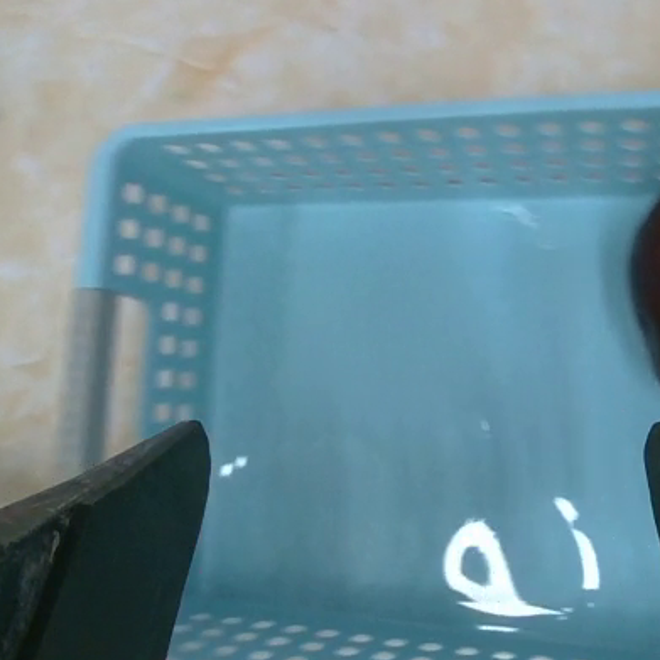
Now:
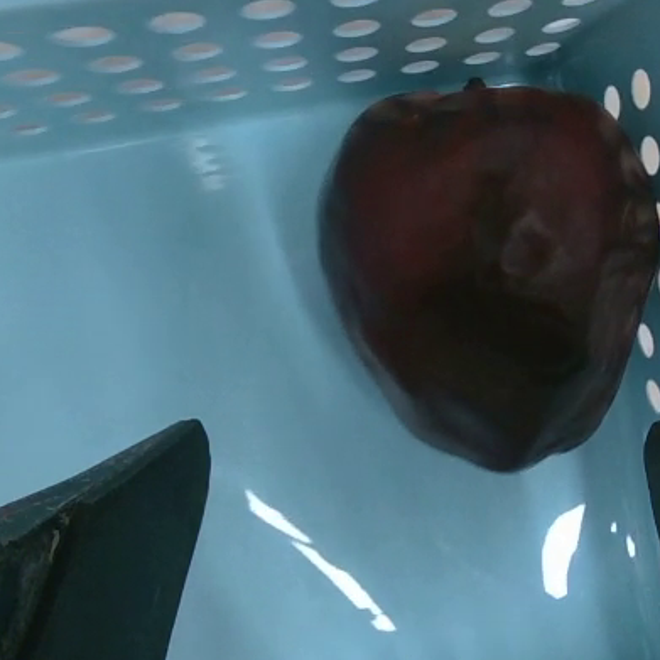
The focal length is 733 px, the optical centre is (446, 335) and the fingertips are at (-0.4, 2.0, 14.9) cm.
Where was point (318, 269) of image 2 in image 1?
[624, 283]
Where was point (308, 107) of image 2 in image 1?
[636, 195]
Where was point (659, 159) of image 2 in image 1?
out of view
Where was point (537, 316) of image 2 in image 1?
out of view
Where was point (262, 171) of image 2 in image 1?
[603, 227]
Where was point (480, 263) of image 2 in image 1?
out of view
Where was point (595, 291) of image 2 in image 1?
out of view
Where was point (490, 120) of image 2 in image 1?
out of view
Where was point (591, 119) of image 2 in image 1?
out of view
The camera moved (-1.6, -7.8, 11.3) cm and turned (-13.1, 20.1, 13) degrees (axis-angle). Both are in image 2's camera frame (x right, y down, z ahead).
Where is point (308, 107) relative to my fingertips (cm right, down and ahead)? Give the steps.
Same point in image 1: (636, 195)
Lens distortion: small
With the camera's turn undone = (636, 195) rotated by (13.1, -20.1, -13) degrees = (322, 2)
Disparity in y = 2 - 107 = -105 px
Pixels from centre = 2 - 335 = -333 px
Depth = (focal length * move down - pixels from centre * move ahead) / disparity = (733 * (-7.8) - (-333) * 11.3) / (-105) = (-5717.4 - (-3762.9)) / (-105) = -1954.5 / (-105) = 18.6 cm
Right of the camera = (x - centre x) * depth / focal length = (308 - 446) * 18.6 / 733 = -3.5 cm
Down from the camera = (y - centre y) * depth / focal length = (107 - 335) * 18.6 / 733 = -5.8 cm
Offset = (right, down, depth) - fingertips = (-3.5, -5.8, 18.6) - (-0.4, 2.0, 14.9) = (-3.1, -7.8, 3.7) cm
Between the fingers? no
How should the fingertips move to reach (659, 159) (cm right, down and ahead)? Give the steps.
Same point in image 1: out of view, so can't triangulate
Depth ≈ 15.6 cm
Right of the camera = (x - centre x) * depth / focal length = (659 - 446) * 15.6 / 733 = 4.5 cm
Down from the camera = (y - centre y) * depth / focal length = (159 - 335) * 15.6 / 733 = -3.7 cm
Offset = (right, down, depth) - fingertips = (4.5, -3.7, 15.6) - (-0.4, 2.0, 14.9) = (4.9, -5.7, 0.7) cm
Between the fingers? no
